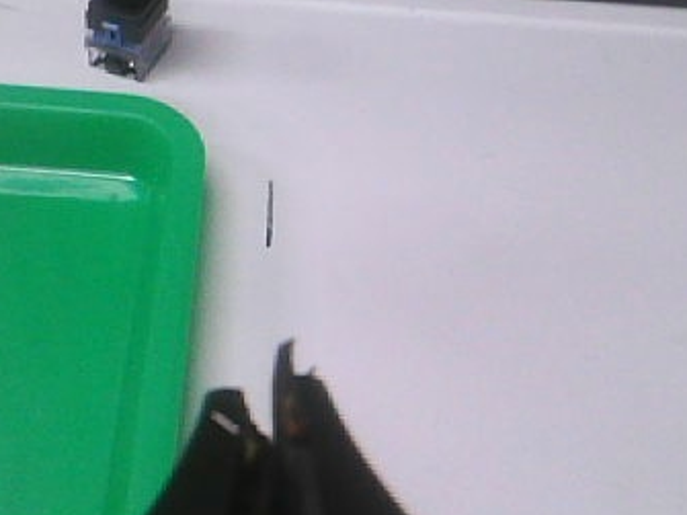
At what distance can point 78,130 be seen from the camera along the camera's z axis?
42.1cm

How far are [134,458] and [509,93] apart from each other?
27.4cm

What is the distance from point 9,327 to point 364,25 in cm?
24.8

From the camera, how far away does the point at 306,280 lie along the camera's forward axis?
41.8cm

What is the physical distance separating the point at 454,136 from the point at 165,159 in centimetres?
14.3

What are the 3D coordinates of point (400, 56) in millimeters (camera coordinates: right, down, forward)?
(29, -102, 511)

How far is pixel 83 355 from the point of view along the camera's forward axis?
14.92 inches

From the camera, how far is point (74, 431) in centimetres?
36.0

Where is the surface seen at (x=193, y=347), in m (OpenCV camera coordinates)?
(-0.058, 0.035, 0.390)

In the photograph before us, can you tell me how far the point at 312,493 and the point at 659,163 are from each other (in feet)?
1.42

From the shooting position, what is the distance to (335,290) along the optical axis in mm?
417

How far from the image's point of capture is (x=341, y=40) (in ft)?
1.68

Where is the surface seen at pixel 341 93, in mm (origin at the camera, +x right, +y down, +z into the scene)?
(-1, -80, 490)

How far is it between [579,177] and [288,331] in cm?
16.4

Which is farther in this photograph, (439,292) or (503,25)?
(503,25)

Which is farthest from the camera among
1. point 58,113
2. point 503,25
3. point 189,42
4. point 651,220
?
point 503,25

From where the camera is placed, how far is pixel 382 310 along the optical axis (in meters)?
0.41

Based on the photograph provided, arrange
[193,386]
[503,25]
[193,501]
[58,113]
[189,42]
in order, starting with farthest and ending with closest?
[503,25] → [189,42] → [58,113] → [193,386] → [193,501]

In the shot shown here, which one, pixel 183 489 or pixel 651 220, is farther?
pixel 651 220

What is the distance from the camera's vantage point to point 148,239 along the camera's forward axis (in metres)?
0.41

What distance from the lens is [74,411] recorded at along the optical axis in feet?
1.20

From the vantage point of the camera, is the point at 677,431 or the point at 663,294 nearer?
the point at 677,431

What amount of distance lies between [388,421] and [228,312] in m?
0.07
